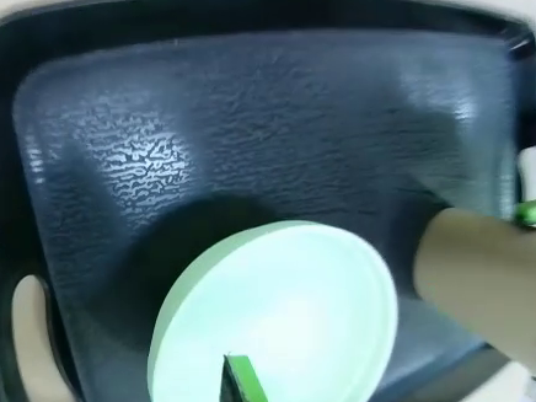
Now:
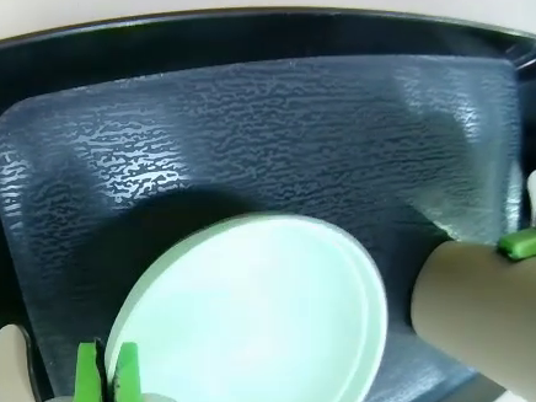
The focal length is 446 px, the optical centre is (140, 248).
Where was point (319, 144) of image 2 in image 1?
[320, 112]
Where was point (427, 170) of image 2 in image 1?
[423, 141]
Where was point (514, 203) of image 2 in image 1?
[507, 179]
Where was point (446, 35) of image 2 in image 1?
[439, 14]
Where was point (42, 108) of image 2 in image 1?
[64, 71]
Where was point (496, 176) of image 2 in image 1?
[488, 152]
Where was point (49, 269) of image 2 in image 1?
[69, 223]
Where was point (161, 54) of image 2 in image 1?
[175, 23]
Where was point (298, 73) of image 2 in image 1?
[300, 45]
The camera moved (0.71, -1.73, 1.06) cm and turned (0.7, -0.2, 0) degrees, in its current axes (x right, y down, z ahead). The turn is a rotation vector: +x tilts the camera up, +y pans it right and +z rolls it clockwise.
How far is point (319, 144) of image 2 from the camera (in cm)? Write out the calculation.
Match in image 1: (320, 112)
Lens distortion: too large to triangulate
Depth by eye ~ 19.8 cm
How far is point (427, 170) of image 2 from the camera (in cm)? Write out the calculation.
Match in image 1: (423, 141)
Lens distortion: too large to triangulate
Depth by eye ~ 22.0 cm
